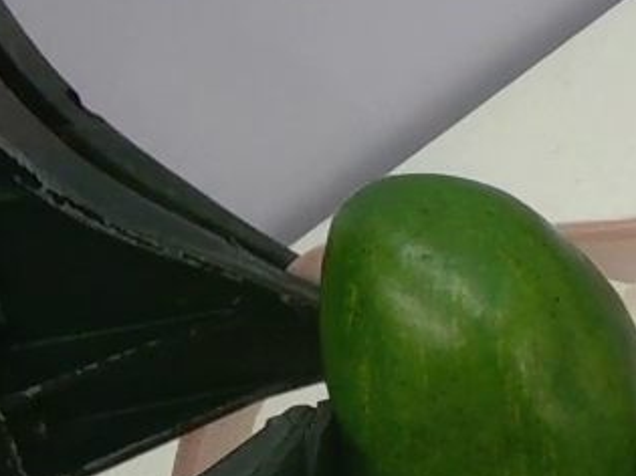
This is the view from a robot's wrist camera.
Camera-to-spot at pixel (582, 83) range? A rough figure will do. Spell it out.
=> Twenty-seven inches
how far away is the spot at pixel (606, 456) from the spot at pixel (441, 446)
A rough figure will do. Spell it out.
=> One inch
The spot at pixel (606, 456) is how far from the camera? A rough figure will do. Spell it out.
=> Five inches
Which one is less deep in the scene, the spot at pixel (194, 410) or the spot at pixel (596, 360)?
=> The spot at pixel (596, 360)
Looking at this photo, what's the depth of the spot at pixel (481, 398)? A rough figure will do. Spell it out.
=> Five inches
